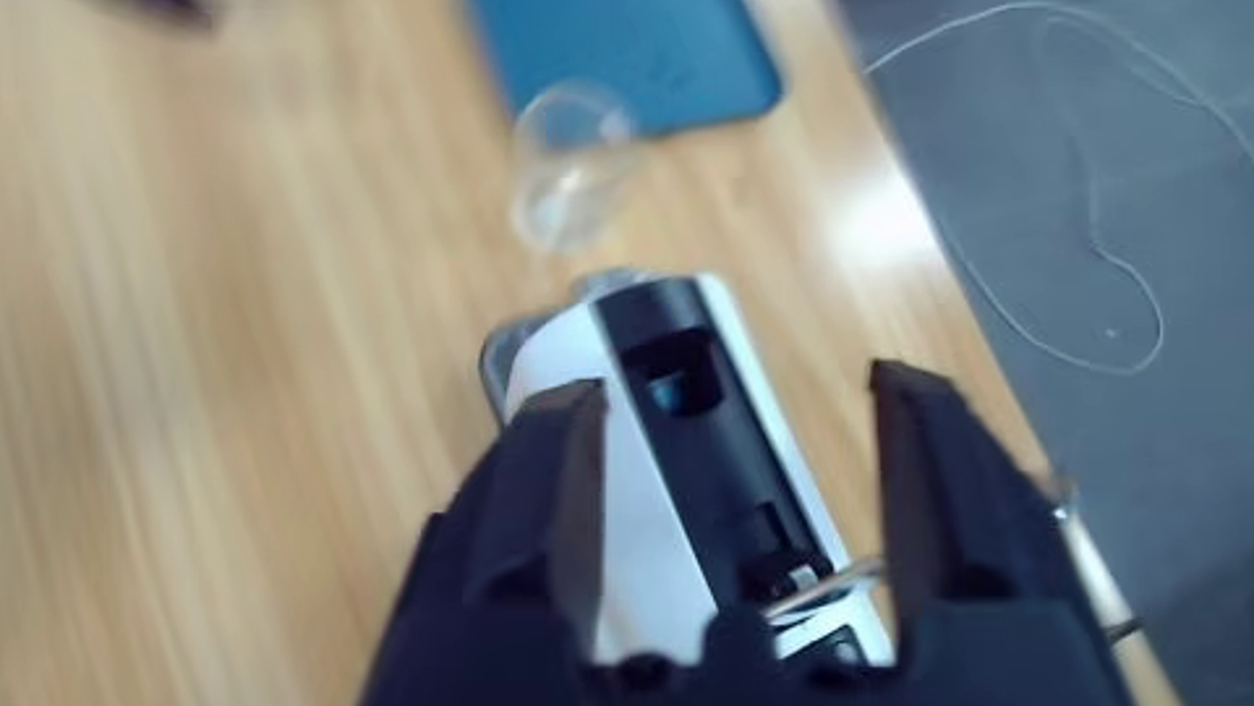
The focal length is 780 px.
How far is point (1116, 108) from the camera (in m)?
2.052
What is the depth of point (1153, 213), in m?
1.975
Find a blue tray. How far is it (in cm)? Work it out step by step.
Pixel: (651, 22)
Opposite edges: (488, 49), (759, 32)
Apparent size = √((759 - 488)² + (49 - 32)²) = 272 px
True size ≈ 23.0 cm
Distance from the camera = focal length × true size / apparent size = 780 × 23.0 / 272 = 66.0 cm
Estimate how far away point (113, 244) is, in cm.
45.2
